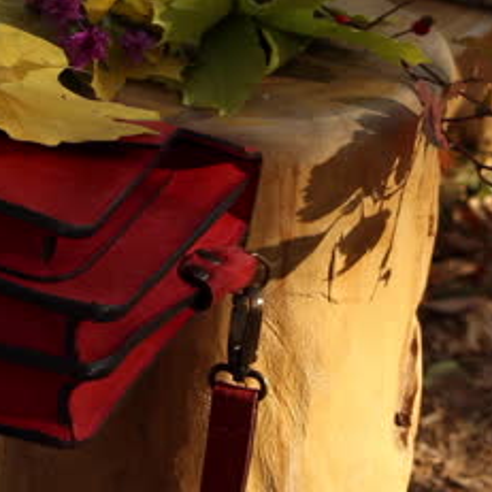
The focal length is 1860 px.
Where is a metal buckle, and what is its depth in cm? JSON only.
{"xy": [246, 333], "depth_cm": 67.1}
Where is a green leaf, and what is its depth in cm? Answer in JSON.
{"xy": [348, 37], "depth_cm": 75.7}
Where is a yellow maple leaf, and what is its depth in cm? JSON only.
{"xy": [56, 111], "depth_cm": 65.7}
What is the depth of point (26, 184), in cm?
62.2
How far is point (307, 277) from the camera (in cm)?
73.3
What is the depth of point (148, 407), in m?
0.76
